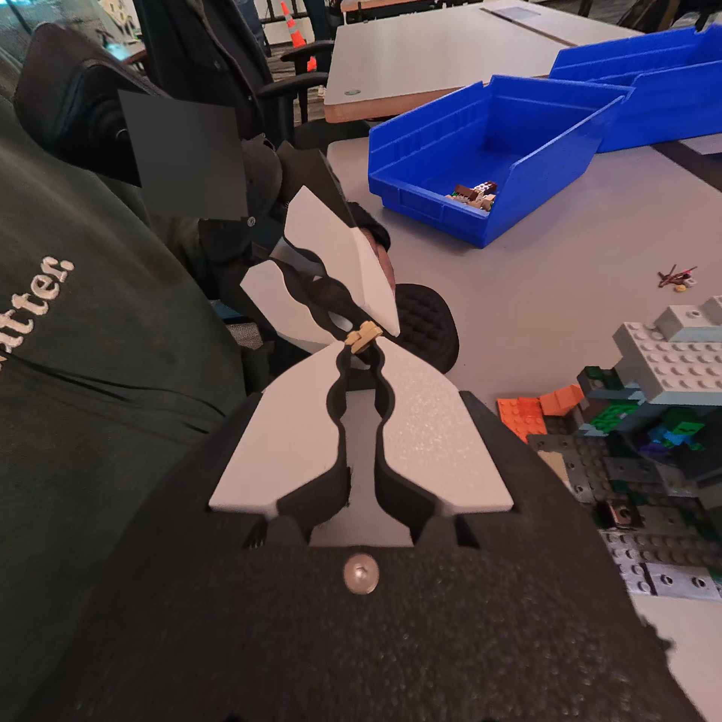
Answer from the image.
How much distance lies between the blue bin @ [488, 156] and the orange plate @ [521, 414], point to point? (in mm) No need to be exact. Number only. 517
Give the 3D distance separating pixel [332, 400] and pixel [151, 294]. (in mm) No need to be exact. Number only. 190
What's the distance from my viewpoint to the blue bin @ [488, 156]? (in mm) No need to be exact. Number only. 545
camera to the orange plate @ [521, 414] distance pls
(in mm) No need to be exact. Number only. 249
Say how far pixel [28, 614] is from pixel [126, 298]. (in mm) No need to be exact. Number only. 159
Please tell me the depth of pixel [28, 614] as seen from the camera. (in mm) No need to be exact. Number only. 118
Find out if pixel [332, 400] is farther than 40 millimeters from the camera yes
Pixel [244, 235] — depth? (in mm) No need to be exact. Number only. 173
